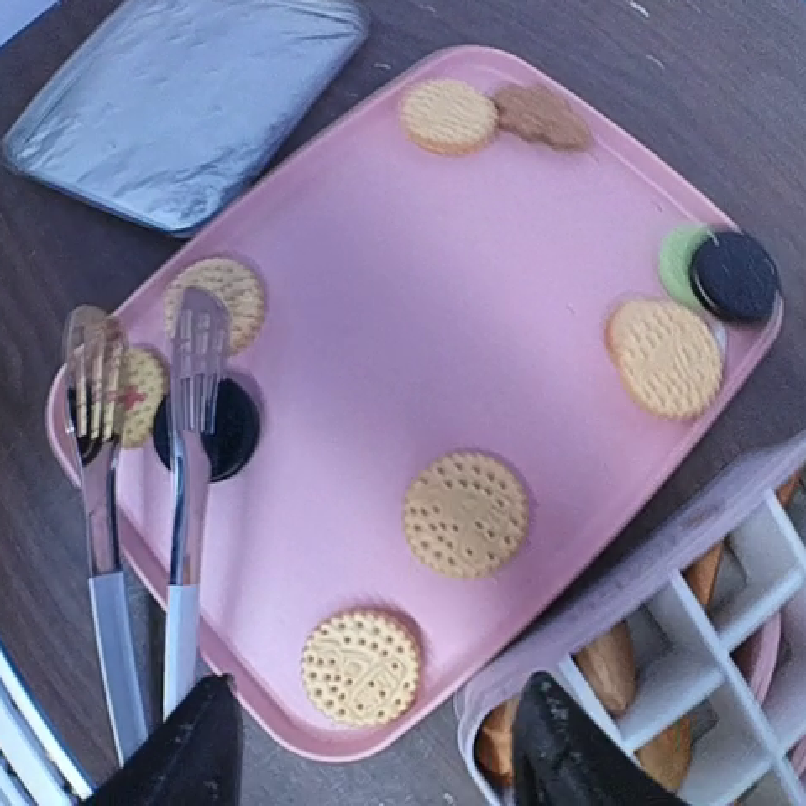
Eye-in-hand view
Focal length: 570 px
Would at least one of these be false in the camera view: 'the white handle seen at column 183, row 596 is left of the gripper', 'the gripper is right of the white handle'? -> no
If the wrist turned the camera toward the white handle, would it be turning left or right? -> left
